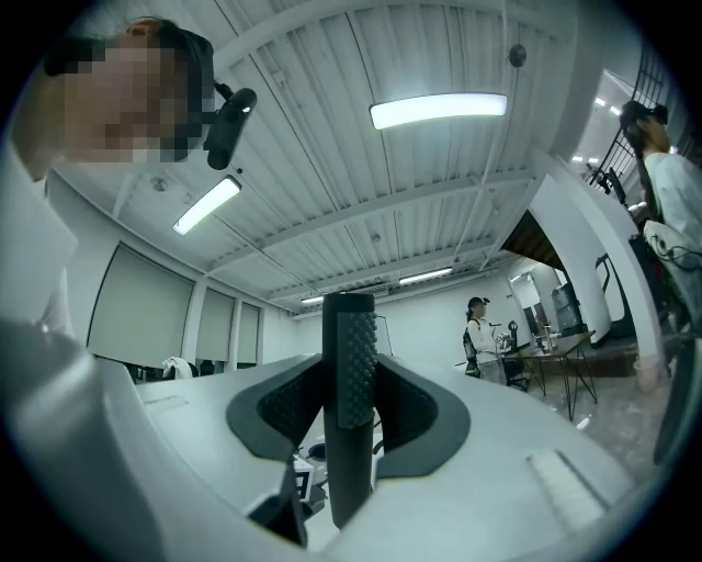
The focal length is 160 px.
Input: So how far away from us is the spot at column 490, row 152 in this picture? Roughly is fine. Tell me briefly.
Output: Around 123cm.
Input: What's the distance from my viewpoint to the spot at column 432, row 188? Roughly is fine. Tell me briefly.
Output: About 181cm.
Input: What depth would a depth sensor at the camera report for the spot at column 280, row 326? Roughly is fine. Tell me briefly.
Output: Roughly 440cm.
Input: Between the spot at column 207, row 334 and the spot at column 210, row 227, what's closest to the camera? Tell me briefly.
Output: The spot at column 210, row 227 is the nearer one.
